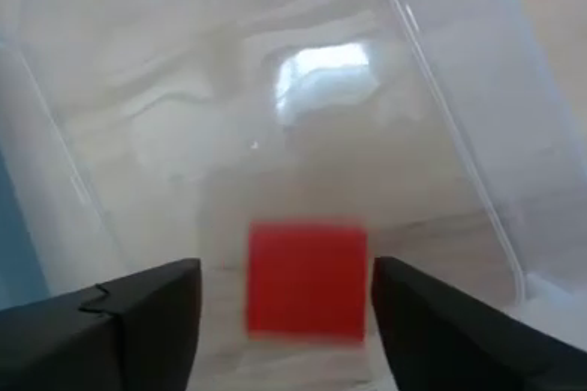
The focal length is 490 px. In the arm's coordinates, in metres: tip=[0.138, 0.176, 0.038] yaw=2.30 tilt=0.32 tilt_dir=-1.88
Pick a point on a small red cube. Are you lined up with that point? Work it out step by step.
Small red cube: pixel (282, 295)
Spot straight below the gripper: (291, 265)
Gap right in the picture ~ -0.002 m
Gap up in the picture ~ -0.009 m
Picture right, in the arm's axes = (cos(yaw), sin(yaw)) = (cos(2.30), sin(2.30)) = (-0.666, 0.746)
Picture up, in the arm's axes = (-sin(yaw), cos(yaw)) = (-0.746, -0.666)
Move = gap right * picture right + gap up * picture up = -0.002 * (-0.666, 0.746) + (-0.009) * (-0.746, -0.666) = (0.008, 0.005) m
New position = tip + move = (0.138, 0.176) + (0.008, 0.005) = (0.146, 0.181) m
Length of the move = sqrt(0.008**2 + 0.005**2) = 0.009 m
Lined up (within 0.02 m)? 0.009 < 0.02, so yes
